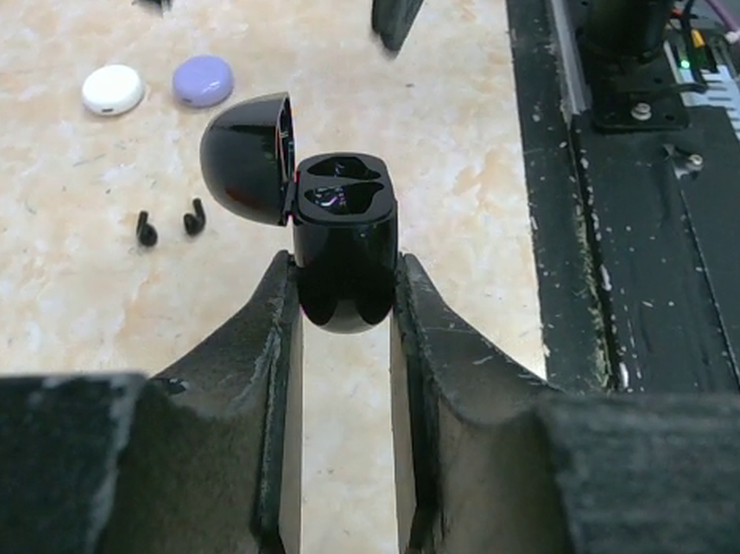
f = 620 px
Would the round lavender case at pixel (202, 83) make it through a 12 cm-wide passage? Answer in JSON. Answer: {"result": true}
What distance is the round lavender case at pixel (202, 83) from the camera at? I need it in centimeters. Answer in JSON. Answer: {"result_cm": 50.0}
